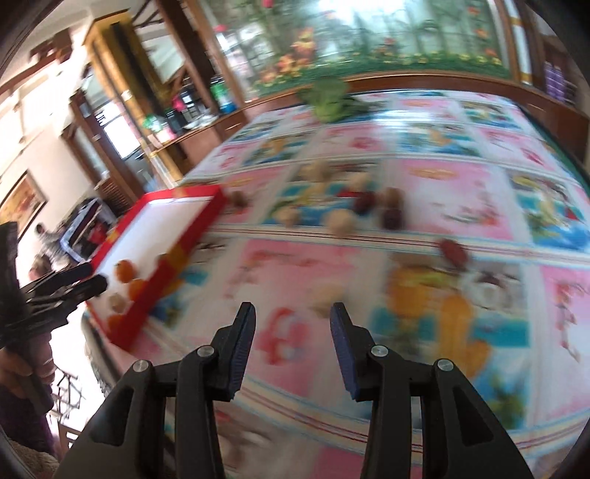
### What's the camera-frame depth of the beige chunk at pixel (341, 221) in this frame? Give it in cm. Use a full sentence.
Along the camera's viewing axis, the beige chunk at pixel (341, 221) is 18.8 cm out.

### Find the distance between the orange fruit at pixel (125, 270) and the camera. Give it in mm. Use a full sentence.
The estimated depth of the orange fruit at pixel (125, 270) from the camera is 254 mm.

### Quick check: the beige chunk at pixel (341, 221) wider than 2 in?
No.

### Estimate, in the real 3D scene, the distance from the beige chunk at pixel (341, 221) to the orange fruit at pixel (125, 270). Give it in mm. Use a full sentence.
The 3D distance between the beige chunk at pixel (341, 221) and the orange fruit at pixel (125, 270) comes to 286 mm.

